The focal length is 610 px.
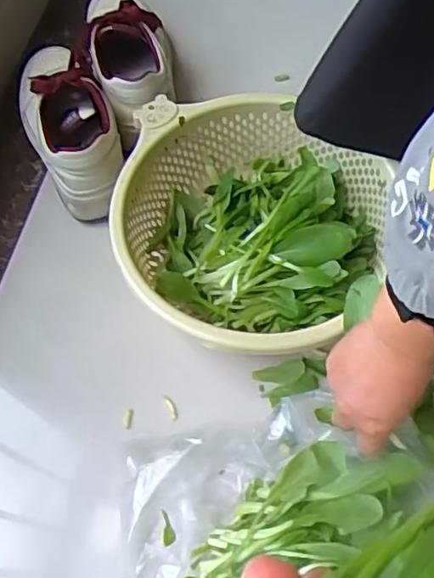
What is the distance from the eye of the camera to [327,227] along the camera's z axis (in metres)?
0.593

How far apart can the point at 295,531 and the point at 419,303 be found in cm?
22.8

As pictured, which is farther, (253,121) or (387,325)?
(253,121)

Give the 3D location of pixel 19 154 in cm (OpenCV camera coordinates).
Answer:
(-26.3, -18.0, 79.7)

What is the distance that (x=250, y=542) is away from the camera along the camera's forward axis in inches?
19.64

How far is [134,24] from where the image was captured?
2.396 feet

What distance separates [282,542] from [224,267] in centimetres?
25.4

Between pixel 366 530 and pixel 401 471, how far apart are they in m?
0.056

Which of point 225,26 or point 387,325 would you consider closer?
point 387,325

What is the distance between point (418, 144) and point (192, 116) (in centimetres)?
33.6

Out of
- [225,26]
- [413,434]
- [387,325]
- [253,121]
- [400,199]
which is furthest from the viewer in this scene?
[225,26]

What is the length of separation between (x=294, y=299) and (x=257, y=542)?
223mm

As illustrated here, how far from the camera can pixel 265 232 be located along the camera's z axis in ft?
2.018

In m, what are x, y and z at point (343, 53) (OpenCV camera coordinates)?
(0.101, -0.189, 0.479)

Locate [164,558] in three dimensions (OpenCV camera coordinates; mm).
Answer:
(-44, 225, 517)

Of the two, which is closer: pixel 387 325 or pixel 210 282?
pixel 387 325

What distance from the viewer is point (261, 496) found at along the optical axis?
0.543 metres

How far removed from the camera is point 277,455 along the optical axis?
0.559m

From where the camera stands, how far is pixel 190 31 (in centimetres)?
125.3

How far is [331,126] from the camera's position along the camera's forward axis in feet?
1.760

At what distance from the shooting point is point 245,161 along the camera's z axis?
0.723m

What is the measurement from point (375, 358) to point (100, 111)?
43.7 cm

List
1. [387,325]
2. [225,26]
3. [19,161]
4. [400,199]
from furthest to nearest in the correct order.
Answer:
[225,26]
[19,161]
[387,325]
[400,199]
